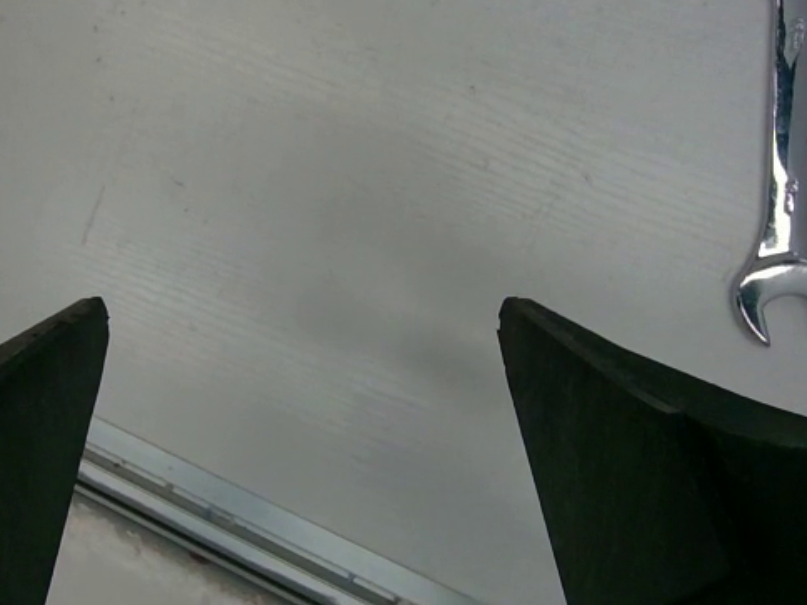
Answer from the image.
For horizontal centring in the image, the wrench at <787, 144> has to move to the left.
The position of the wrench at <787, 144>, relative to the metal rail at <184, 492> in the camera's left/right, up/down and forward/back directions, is 0.239 m right, 0.153 m up and 0.049 m back.
